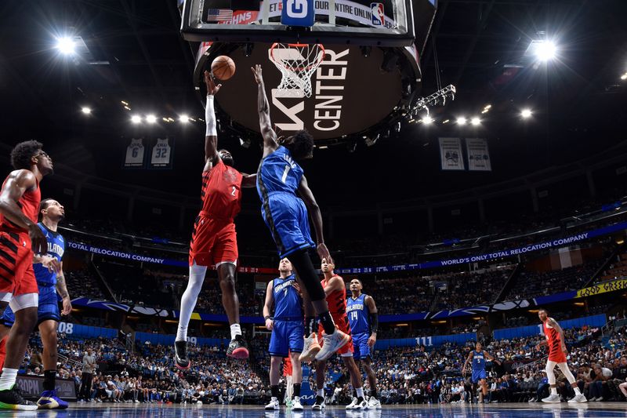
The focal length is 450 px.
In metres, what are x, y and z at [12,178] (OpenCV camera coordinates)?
(-2.68, -0.27, 4.02)

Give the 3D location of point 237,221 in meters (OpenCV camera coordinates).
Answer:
(-6.53, 1.07, 38.59)

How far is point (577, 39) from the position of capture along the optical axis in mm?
19141

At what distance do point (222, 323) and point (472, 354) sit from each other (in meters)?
23.4

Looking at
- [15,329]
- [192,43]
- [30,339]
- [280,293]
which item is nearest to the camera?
[15,329]

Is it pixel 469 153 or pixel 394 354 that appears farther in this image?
pixel 394 354

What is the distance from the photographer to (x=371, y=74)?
42.7 ft

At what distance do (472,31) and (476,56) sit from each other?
1.90m

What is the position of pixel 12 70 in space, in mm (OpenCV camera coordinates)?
(-13920, -6424, 20922)

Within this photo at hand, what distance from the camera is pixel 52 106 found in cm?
2430

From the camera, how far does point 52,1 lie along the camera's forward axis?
1702 cm

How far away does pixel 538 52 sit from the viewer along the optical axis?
1941cm

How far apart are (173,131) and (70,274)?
12.9 m

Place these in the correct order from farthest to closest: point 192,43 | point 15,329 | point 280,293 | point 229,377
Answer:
point 229,377
point 192,43
point 280,293
point 15,329

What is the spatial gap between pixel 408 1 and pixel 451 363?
75.4 feet

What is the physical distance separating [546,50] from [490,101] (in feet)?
14.0

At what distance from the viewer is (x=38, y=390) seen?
30.7ft

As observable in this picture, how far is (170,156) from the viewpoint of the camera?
24.4 meters

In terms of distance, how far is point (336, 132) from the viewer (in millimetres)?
14891

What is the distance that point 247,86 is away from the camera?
43.0ft

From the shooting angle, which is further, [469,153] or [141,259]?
[141,259]

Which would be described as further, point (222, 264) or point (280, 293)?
point (280, 293)

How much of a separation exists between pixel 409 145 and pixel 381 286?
1409cm
